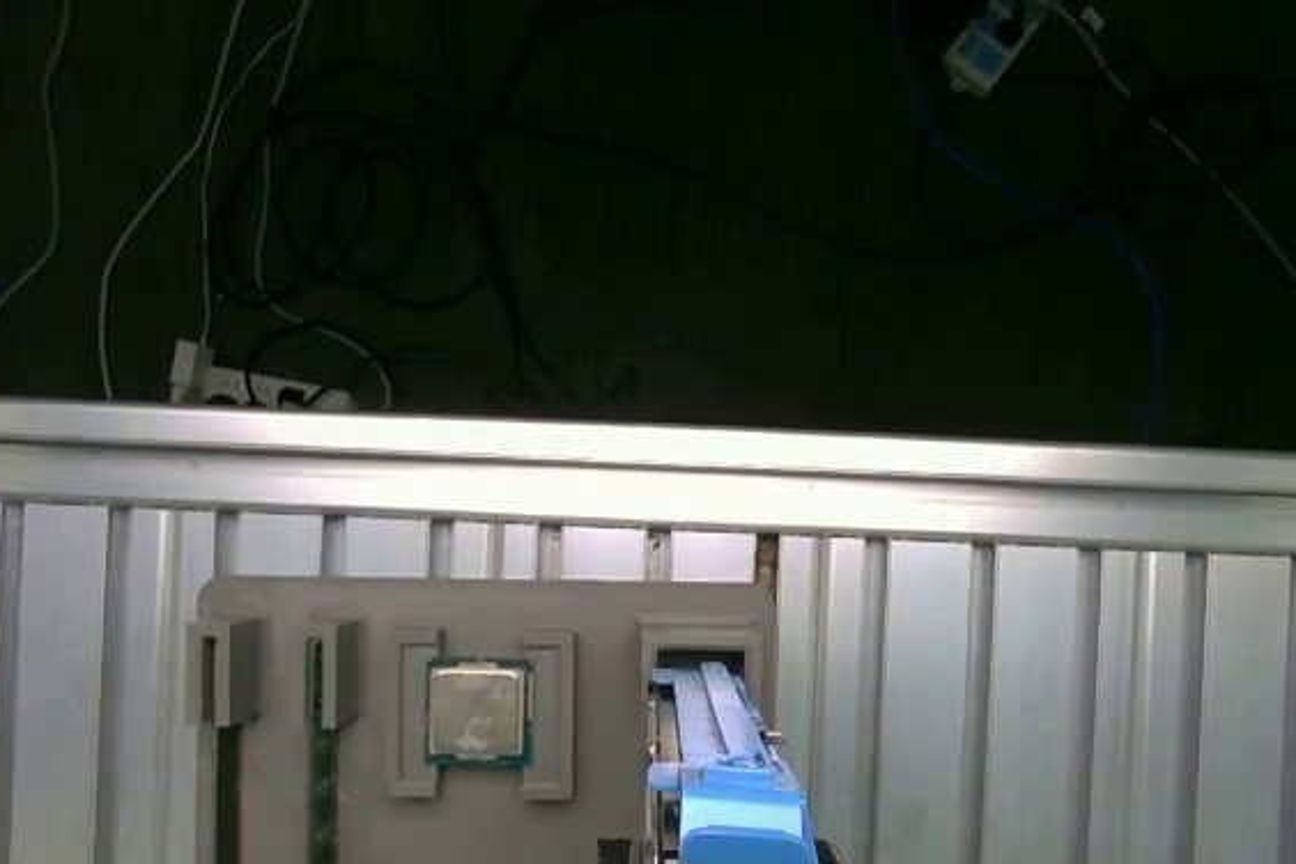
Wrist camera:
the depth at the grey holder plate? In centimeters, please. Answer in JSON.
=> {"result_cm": 32.3}
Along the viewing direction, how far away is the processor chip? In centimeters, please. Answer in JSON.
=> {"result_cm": 31.3}
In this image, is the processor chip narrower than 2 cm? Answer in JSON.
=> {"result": false}
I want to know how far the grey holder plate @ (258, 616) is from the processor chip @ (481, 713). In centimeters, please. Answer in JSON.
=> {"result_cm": 8.9}
